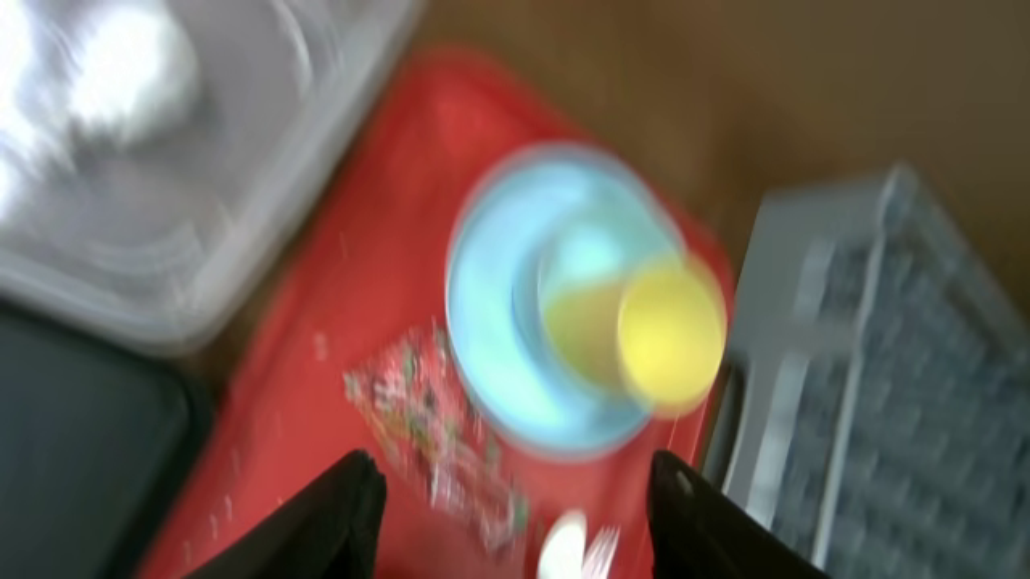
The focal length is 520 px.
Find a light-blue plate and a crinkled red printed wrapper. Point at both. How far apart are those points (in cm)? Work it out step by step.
Light-blue plate: at (559, 182), depth ~ 33.0 cm
Crinkled red printed wrapper: at (406, 391), depth ~ 27.9 cm
Difference across the image ~ 14.9 cm
Depth difference = 33.0 - 27.9 = 5.1 cm
Distance = sqrt(difference across the image**2 + depth difference**2) = sqrt(14.9**2 + 5.1**2) = 15.7 cm
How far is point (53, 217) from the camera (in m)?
0.21
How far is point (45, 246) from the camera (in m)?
0.20
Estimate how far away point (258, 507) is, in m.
0.24
